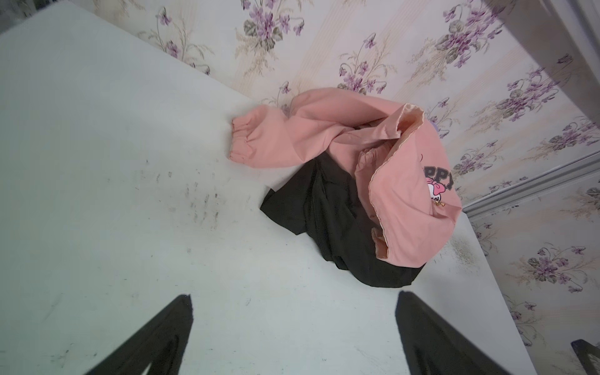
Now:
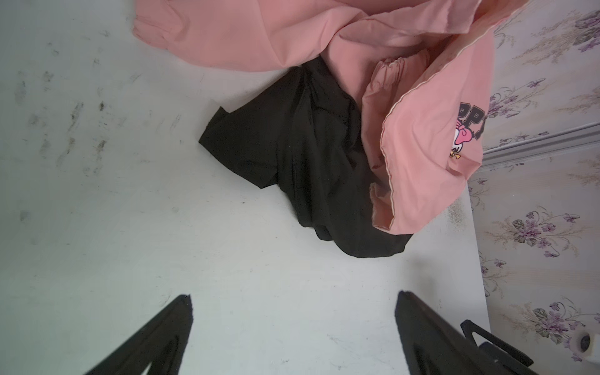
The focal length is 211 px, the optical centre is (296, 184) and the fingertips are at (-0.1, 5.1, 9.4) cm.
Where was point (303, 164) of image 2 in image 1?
[321, 218]
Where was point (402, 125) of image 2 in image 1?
[384, 186]
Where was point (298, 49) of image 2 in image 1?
[311, 151]
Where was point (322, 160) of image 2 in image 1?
[334, 214]
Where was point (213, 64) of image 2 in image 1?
[265, 166]
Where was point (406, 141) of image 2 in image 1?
[390, 196]
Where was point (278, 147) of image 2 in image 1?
[305, 208]
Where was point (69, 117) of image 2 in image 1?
[203, 201]
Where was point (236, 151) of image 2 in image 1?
[280, 212]
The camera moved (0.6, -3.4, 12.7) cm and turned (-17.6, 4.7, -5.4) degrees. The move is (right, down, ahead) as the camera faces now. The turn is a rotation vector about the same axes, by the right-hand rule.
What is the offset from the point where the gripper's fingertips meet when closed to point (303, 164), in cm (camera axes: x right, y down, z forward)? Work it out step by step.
Match in image 1: (321, 218)
Lens distortion: small, but non-square pixels can throw off triangulation
Depth ~ 22.0 cm
Right of the camera = (x - centre x) * depth / focal length = (303 - 296) * 22.0 / 211 = 0.7 cm
Down from the camera = (y - centre y) * depth / focal length = (164 - 184) * 22.0 / 211 = -2.1 cm
Offset = (right, down, depth) - fingertips = (0.7, -2.1, 22.0) - (-0.1, 5.1, 9.4) = (0.8, -7.2, 12.6) cm
Between the fingers? no
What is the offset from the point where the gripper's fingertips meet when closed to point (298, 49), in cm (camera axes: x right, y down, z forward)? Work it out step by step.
Match in image 1: (311, 151)
Lens distortion: small, but non-square pixels can throw off triangulation
Depth ~ 21.8 cm
Right of the camera ~ 0.3 cm
Down from the camera ~ -13.1 cm
Offset = (right, down, depth) - fingertips = (0.3, -13.1, 21.8) - (-0.1, 5.1, 9.4) = (0.4, -18.2, 12.4) cm
Between the fingers? no
